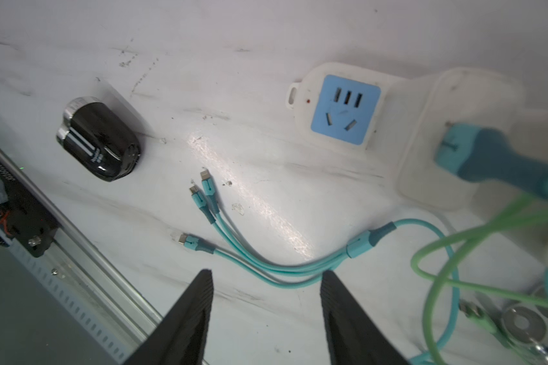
What is the projected distance from the fingertips to the black shaver along the approach direction? Around 11.3 centimeters
Up or down in my own frame, to aim at the black shaver? Up
Need the left-right offset of the black shaver wrt the fingertips. Left: 15.0 centimeters
